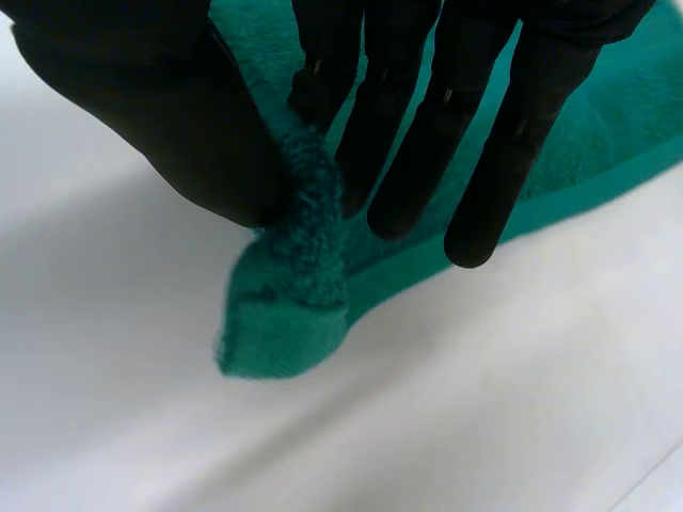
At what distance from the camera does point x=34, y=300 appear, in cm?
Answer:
about 14.4 centimeters
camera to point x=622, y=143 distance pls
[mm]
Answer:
about 250 millimeters
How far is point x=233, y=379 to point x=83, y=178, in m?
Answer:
about 0.094 meters
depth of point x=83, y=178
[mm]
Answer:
about 155 millimeters
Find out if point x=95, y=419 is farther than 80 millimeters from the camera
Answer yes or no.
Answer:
yes
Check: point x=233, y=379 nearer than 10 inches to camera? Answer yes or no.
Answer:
yes
